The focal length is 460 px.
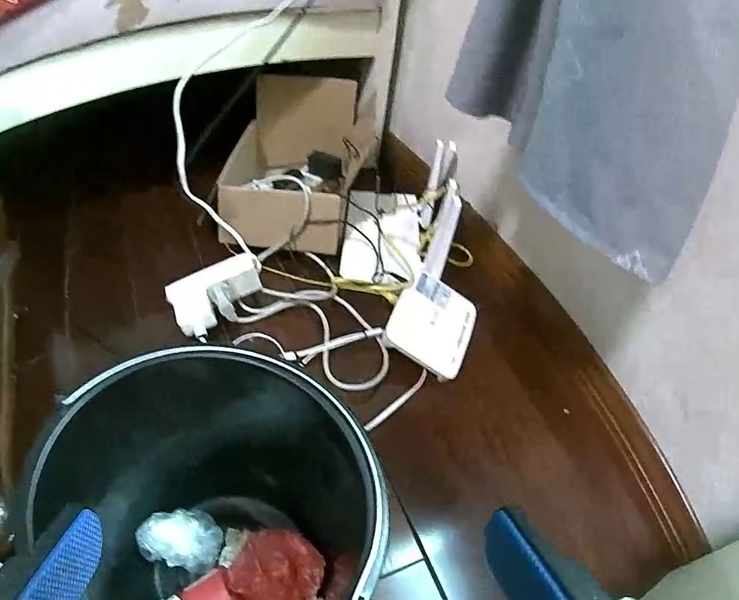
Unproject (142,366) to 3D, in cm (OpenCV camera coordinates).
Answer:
(-16.0, 4.4, 29.6)

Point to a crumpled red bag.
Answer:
[276,572]

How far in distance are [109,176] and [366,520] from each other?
36.97 inches

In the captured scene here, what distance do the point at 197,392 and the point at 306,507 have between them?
0.531 feet

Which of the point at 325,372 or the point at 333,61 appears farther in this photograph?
the point at 333,61

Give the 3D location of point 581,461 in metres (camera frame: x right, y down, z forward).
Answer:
(0.298, 0.204, 0.555)

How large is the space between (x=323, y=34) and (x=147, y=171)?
475 millimetres

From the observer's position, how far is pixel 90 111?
97.7cm

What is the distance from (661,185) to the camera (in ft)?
0.957

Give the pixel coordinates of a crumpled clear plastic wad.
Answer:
[179, 535]

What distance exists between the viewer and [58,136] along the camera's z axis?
948 millimetres

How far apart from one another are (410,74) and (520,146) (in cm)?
45.4

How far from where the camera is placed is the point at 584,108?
322mm

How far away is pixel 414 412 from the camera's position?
1.890ft

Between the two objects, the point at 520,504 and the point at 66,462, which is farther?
the point at 520,504

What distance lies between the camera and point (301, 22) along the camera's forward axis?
68.3 cm

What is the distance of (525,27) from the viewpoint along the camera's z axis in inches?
15.14

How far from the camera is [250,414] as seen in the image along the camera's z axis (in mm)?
357

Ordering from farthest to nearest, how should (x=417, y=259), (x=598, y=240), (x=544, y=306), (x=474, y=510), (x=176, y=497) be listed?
(x=417, y=259)
(x=544, y=306)
(x=474, y=510)
(x=176, y=497)
(x=598, y=240)
